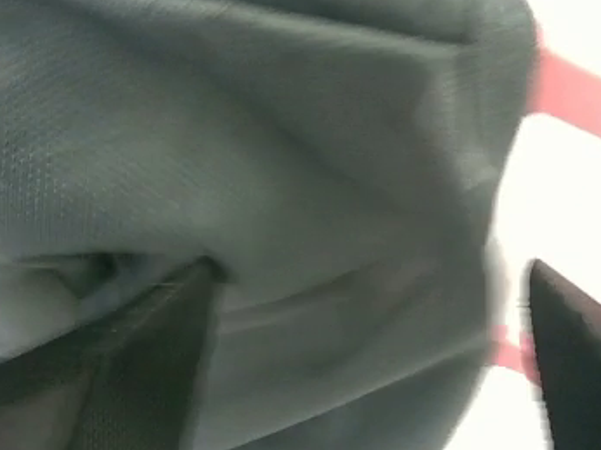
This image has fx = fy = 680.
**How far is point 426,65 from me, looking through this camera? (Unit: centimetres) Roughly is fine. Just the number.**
11

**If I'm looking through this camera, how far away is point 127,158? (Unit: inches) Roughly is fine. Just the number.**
5

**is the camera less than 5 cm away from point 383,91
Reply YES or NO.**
NO

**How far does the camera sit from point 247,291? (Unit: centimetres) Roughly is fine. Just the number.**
15

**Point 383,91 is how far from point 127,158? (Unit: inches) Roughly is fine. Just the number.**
2

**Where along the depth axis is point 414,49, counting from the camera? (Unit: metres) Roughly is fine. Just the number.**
0.11

